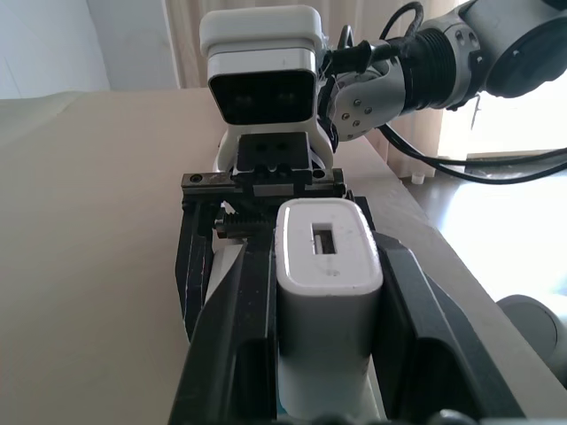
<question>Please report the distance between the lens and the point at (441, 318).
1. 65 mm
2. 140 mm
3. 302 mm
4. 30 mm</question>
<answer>1</answer>
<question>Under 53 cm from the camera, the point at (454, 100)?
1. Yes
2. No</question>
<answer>1</answer>
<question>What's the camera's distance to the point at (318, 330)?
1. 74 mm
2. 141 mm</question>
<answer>1</answer>
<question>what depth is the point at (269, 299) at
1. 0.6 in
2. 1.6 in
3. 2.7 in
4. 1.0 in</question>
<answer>3</answer>
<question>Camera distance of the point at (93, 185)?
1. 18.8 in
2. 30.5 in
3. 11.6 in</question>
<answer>3</answer>
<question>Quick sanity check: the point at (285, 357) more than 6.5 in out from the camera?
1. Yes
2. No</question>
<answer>2</answer>
